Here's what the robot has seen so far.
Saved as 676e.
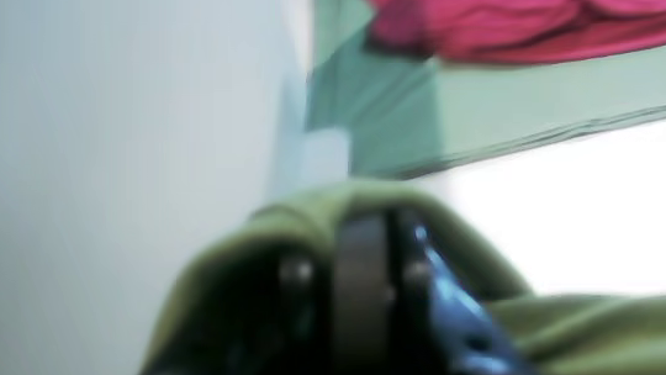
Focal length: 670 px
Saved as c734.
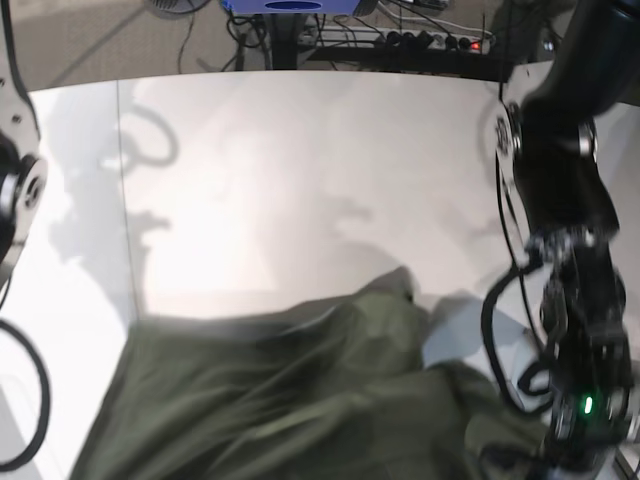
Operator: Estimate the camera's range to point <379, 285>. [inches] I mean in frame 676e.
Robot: Roughly 3.9 in.
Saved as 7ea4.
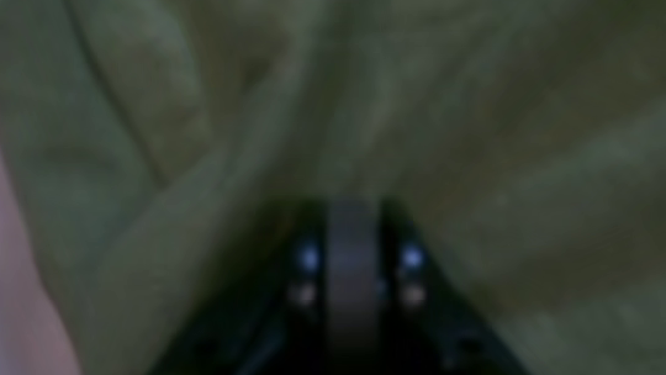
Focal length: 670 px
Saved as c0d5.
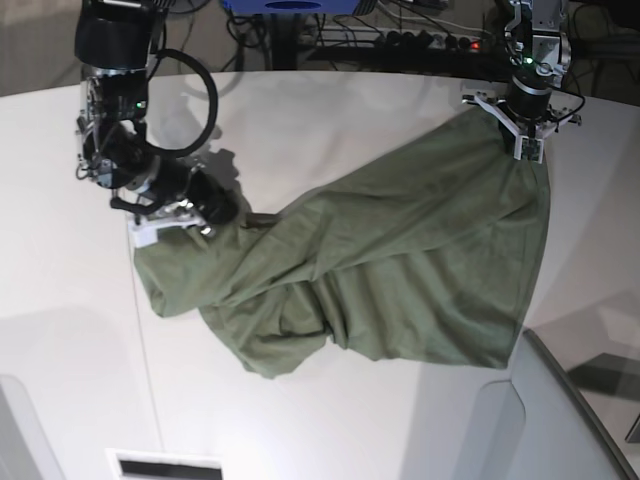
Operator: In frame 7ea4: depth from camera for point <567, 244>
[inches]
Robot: 5.1 in from the camera.
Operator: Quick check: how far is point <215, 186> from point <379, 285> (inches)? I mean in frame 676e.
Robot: 17.0 in
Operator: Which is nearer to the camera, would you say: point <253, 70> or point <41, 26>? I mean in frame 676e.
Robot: Going with point <41, 26>.
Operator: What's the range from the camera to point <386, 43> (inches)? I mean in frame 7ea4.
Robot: I'd say 5.5 in.
